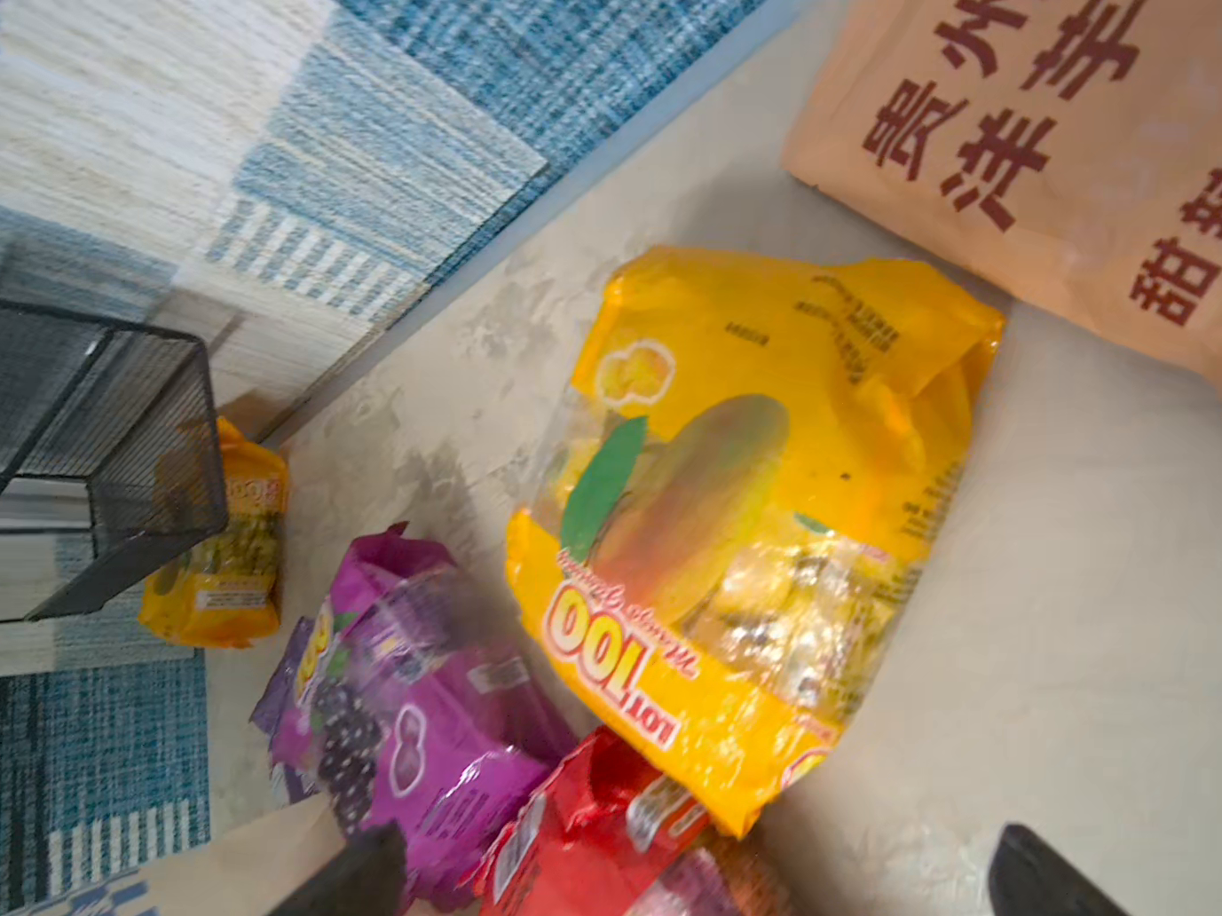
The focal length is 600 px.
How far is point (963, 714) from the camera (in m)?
0.192
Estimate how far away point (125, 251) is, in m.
0.350
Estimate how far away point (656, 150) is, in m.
0.278
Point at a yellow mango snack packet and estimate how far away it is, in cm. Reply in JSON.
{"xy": [726, 523], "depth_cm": 18.0}
